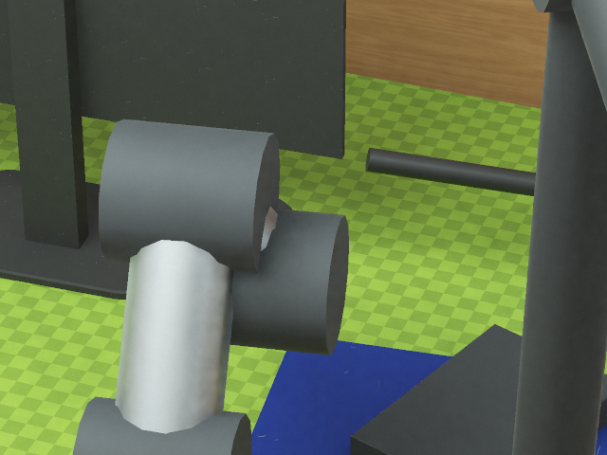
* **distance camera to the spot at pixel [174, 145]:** 177 cm.
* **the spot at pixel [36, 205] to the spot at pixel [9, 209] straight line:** 8 cm.
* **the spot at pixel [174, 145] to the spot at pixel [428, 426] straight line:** 44 cm.
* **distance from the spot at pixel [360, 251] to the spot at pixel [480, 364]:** 25 cm.
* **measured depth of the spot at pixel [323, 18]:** 217 cm.
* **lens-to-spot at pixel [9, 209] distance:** 241 cm.
